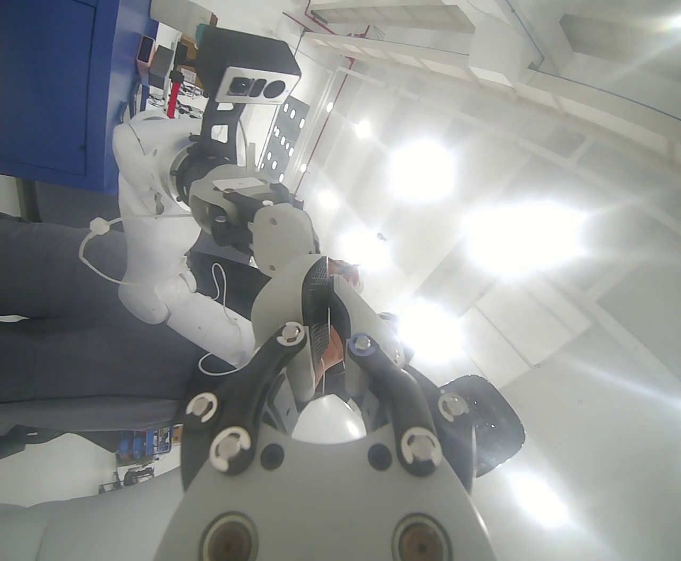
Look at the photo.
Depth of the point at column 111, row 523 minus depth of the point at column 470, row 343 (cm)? -500 centimetres.
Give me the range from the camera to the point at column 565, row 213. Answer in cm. 407 centimetres.
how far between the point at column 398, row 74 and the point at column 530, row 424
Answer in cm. 819 centimetres.
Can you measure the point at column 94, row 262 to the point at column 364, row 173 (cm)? 728 centimetres.
